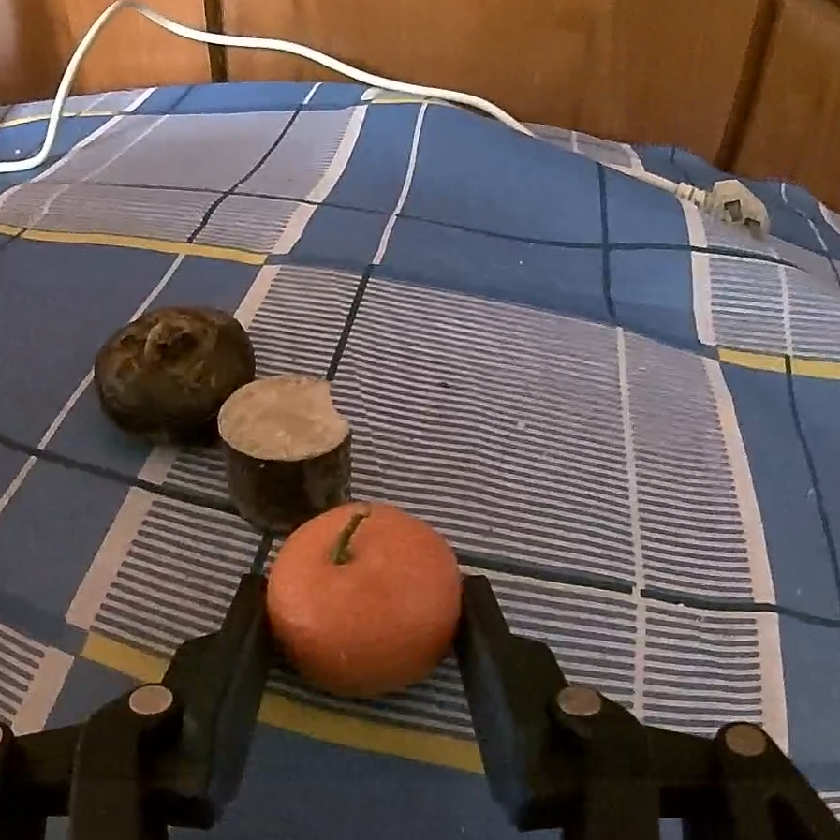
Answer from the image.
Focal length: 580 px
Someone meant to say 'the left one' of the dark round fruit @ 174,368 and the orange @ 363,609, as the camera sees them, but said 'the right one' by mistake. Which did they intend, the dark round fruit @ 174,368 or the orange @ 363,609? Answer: the dark round fruit
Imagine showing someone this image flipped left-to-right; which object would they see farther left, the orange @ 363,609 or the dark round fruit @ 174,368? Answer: the orange
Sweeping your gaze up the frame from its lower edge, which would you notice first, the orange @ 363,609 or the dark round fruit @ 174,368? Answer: the orange
